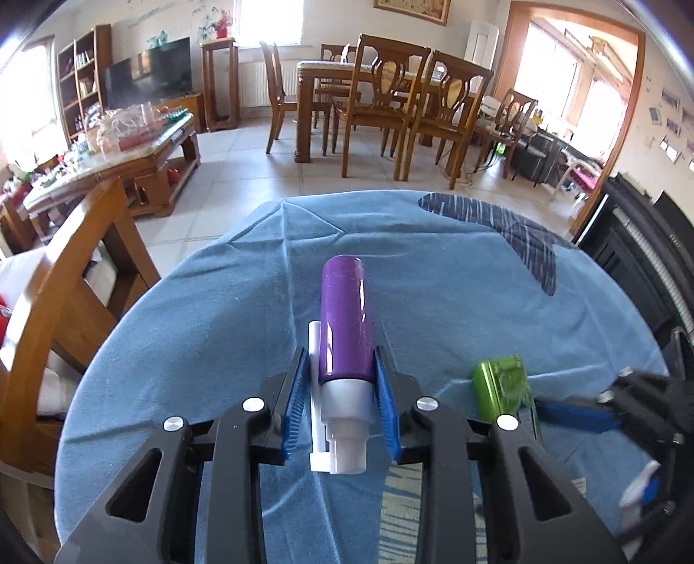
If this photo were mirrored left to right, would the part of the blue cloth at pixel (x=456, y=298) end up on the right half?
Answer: no
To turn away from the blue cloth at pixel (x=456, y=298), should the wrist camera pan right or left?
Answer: left
